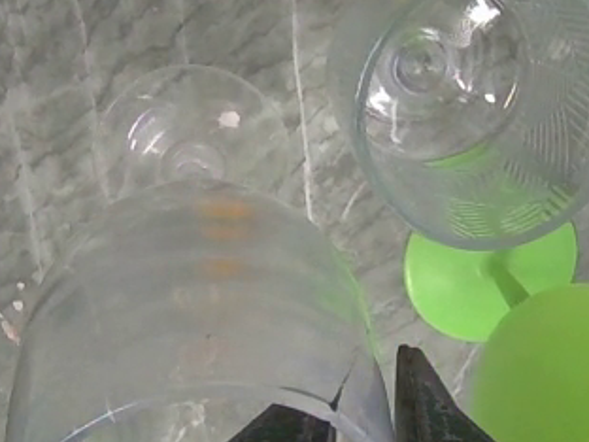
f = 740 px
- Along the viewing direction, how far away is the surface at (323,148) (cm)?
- Approx. 28.6 centimetres
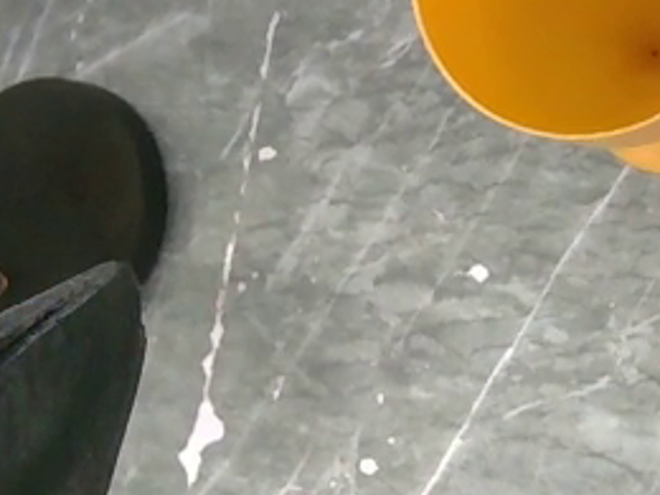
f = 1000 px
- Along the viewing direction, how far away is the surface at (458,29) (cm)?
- Approx. 24.5 centimetres
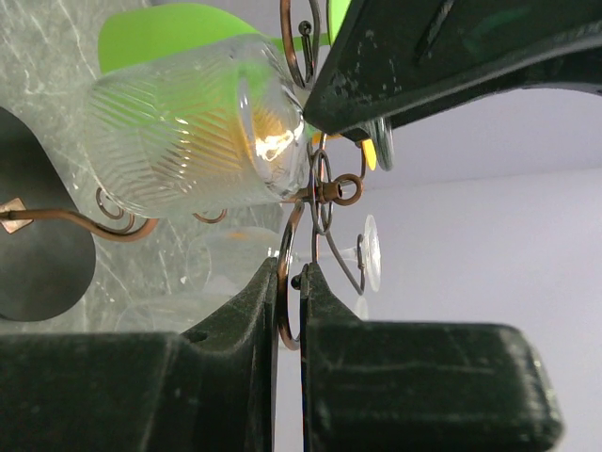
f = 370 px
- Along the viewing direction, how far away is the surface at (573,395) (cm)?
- Approx. 55.6 centimetres
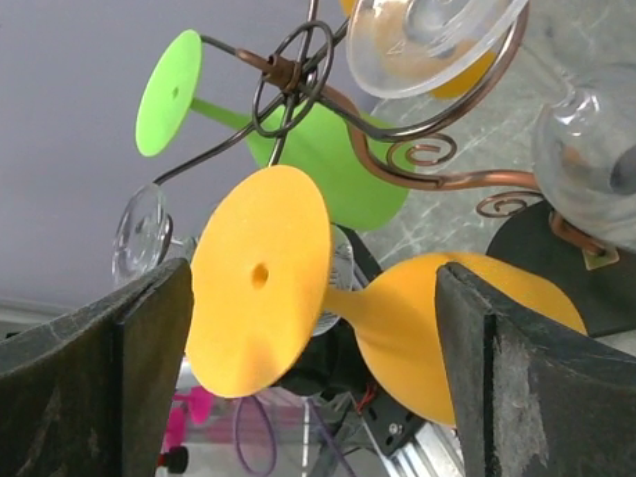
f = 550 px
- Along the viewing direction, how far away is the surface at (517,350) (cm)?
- Approx. 8.4 centimetres
